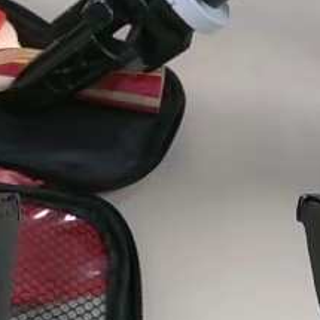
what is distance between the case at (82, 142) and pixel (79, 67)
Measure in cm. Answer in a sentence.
In the real scene, the case at (82, 142) and pixel (79, 67) are separated by 3.8 cm, point to point.
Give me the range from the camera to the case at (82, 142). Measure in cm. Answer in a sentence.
From the viewpoint of this photo, the case at (82, 142) is 30.4 cm away.
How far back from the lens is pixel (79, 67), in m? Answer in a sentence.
From where the picture was taken, pixel (79, 67) is about 0.295 m away.
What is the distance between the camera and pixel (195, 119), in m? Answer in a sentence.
The camera sees pixel (195, 119) at a depth of 0.333 m.
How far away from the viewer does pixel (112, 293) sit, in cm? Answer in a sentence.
Pixel (112, 293) lies at roughly 23.5 cm from the camera.
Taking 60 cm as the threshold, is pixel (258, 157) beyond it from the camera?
No.
